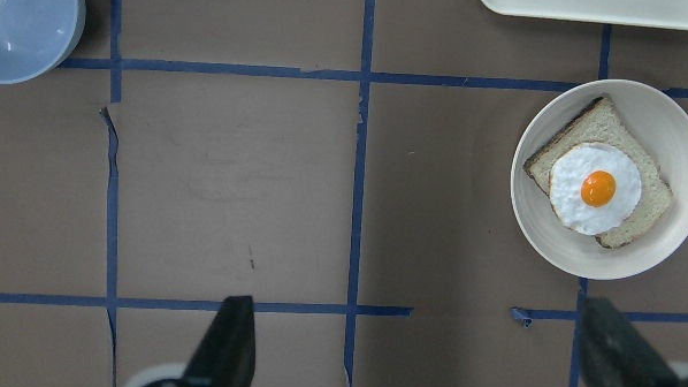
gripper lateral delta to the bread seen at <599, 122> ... 21.3 cm to the right
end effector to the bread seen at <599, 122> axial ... 36.7 cm
